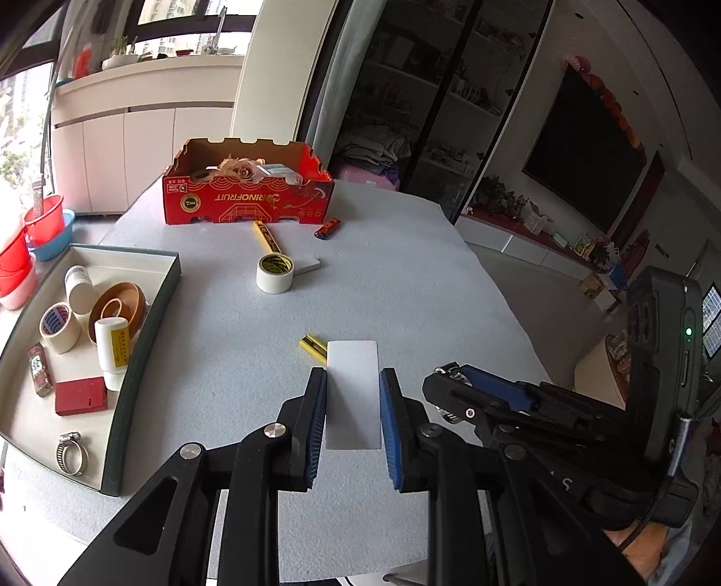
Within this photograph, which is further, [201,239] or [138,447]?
[201,239]

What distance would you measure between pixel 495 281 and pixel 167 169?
192.2cm

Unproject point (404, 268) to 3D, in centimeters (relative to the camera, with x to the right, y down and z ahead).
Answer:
(7.6, -4.2, 48.1)

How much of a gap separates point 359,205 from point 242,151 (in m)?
0.30

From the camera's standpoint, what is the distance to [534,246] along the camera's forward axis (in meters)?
2.07

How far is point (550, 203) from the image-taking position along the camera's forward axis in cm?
199.1

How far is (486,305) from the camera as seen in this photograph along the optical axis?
48.4 centimetres

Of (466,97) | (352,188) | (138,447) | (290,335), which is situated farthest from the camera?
(466,97)

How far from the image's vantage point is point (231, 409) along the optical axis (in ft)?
0.73

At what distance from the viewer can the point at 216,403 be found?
22.3 cm

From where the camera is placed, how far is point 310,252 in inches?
17.09

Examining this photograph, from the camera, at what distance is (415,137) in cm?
135.6

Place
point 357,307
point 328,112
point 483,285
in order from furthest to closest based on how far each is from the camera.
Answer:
point 328,112, point 483,285, point 357,307

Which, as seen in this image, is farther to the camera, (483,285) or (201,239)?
(483,285)

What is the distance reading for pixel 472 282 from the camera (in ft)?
1.73

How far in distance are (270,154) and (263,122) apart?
18.51 inches

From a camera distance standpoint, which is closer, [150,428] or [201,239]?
[150,428]

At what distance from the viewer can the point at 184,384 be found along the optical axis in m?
0.22

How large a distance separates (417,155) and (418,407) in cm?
156.9

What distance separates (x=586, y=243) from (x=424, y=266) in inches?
117.51

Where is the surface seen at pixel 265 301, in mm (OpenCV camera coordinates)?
(-117, 10, 333)

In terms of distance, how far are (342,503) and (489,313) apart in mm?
399

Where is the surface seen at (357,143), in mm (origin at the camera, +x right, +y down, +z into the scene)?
(-11, -672, 1136)
